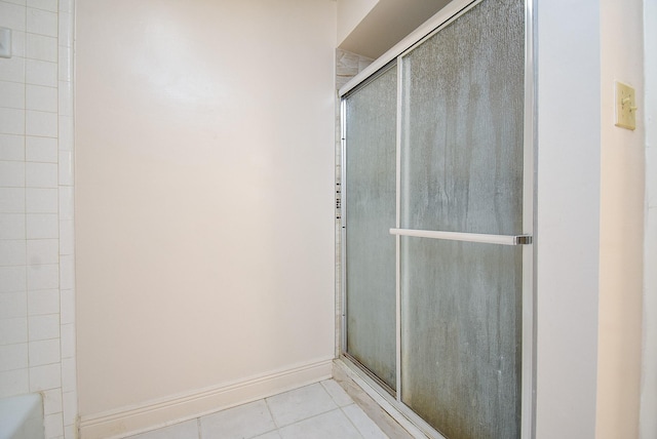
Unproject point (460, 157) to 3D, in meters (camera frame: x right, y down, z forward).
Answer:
(0.51, -0.24, 1.08)

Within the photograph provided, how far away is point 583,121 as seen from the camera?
718mm

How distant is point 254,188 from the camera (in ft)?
5.31

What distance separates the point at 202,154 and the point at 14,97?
2.33ft

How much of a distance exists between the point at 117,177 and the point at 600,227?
5.97 ft

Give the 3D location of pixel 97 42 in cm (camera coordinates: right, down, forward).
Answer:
(-107, -82, 128)

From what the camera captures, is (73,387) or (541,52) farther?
(73,387)

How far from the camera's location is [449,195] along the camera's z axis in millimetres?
1118

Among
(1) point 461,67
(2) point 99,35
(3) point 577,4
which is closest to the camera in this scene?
(3) point 577,4

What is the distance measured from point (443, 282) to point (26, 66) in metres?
1.94

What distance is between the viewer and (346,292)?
6.12 ft

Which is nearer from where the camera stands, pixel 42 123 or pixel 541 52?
pixel 541 52

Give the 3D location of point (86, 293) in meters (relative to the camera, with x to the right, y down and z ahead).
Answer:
(-1.12, 0.35, 1.29)

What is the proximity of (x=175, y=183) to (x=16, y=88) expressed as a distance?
66 centimetres

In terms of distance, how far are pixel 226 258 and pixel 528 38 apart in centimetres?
158

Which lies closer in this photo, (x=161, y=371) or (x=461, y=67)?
(x=461, y=67)

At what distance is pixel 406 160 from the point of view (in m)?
1.33

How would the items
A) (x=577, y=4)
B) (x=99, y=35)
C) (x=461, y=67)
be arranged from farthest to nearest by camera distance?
(x=99, y=35)
(x=461, y=67)
(x=577, y=4)

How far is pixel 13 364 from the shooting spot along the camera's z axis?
1.11 m

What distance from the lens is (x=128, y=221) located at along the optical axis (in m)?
1.35

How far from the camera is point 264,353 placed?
1652 millimetres

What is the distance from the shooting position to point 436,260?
1194 millimetres

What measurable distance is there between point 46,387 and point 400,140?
1901 millimetres
